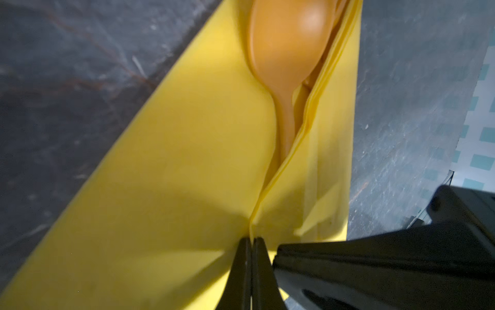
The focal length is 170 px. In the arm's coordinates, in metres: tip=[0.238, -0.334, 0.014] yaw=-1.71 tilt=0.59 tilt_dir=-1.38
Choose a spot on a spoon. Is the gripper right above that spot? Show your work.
Spoon: pixel (289, 45)
Going straight down, the gripper lands at: (249, 250)
Offset right in the picture ≈ 0.014 m
Offset up in the picture ≈ 0.093 m
Picture right, in the arm's axes = (cos(yaw), sin(yaw)) = (cos(-1.71), sin(-1.71)) = (-0.139, -0.990)
Picture up, in the arm's axes = (-sin(yaw), cos(yaw)) = (0.990, -0.139)
Move = offset right × picture right + offset up × picture up = 0.014 × (-0.139, -0.990) + 0.093 × (0.990, -0.139) = (0.090, -0.027) m
Target = tip + move = (0.238, -0.334) + (0.090, -0.027) = (0.328, -0.361) m
Distance to move = √(0.090² + (-0.027)²) = 0.094 m
Lined up (within 0.02 m)? 0.094 ≥ 0.02, so no
